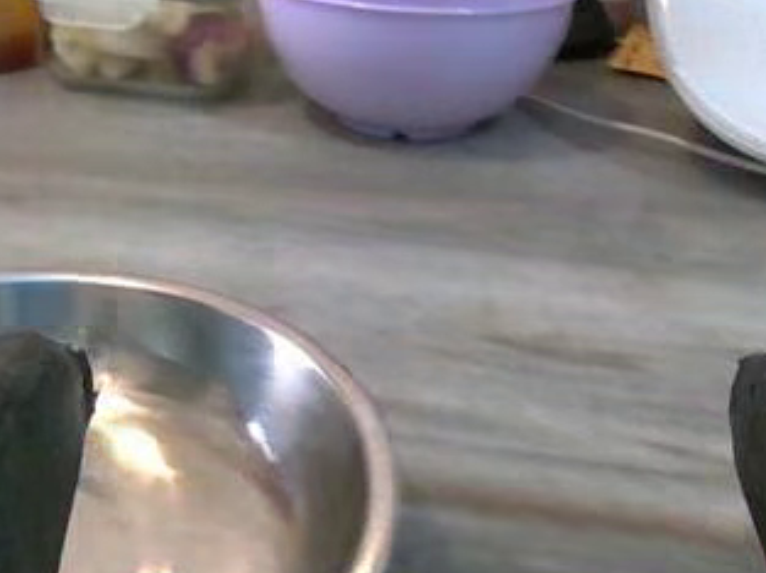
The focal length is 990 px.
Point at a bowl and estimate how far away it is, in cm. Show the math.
Pixel: (414, 20)
Edge pixels: (263, 23), (568, 23)
Apparent span = 568 - 263 = 305 px
True span ≈ 12.7 cm
Depth = focal length · true span / apparent span = 990 · 12.7 / 305 = 41.2 cm
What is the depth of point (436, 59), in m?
0.387
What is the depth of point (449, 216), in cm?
36.4
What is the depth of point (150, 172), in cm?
39.0
